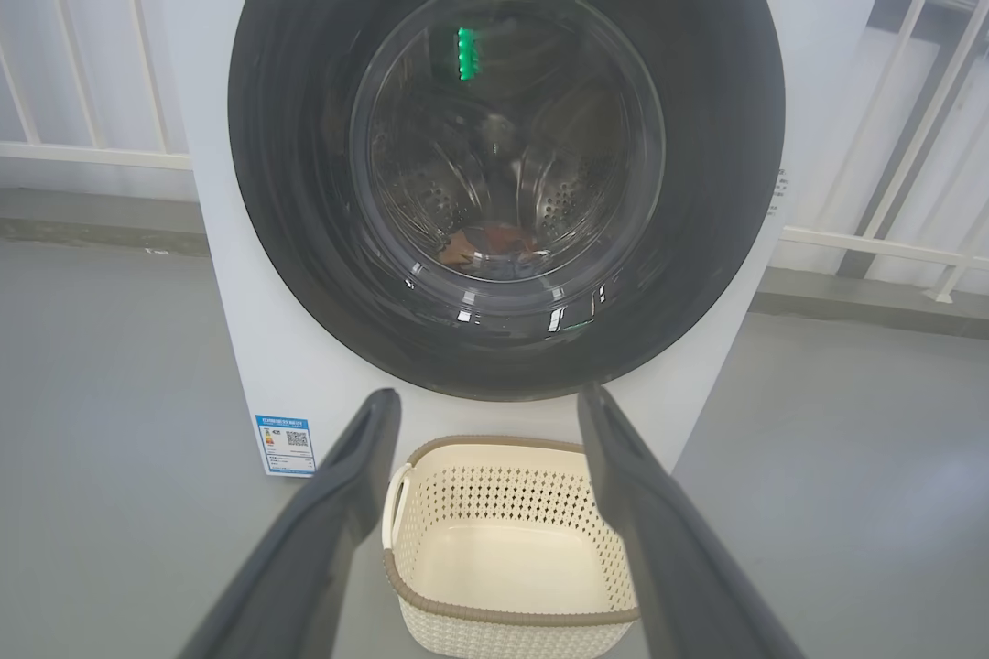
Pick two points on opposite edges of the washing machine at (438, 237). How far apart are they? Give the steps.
Actual size ≈ 57.3 cm
Edges: (208, 237), (777, 237)
Apparent size = 777 - 208 = 569 px
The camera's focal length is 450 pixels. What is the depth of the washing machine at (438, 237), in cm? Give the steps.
Depth = focal length × actual size / apparent size = 450 × 57.3 / 569 = 45.3 cm
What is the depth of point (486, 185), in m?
0.453
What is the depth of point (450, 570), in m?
0.544
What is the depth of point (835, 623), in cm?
52.3
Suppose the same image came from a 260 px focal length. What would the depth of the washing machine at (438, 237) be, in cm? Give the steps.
Depth = focal length × actual size / apparent size = 260 × 57.3 / 569 = 26.2 cm
